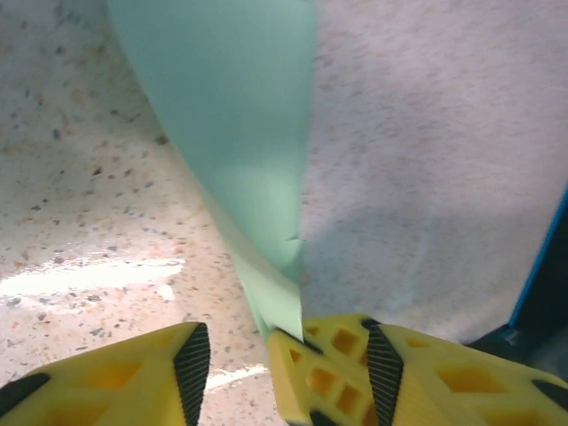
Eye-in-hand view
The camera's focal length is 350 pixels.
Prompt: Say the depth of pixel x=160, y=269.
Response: 135 millimeters

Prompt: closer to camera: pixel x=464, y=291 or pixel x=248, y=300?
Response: Pixel x=248, y=300

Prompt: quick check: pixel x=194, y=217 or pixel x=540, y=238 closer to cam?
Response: Pixel x=194, y=217

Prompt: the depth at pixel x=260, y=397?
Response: 201 millimeters

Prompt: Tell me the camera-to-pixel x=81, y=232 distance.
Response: 113 millimeters

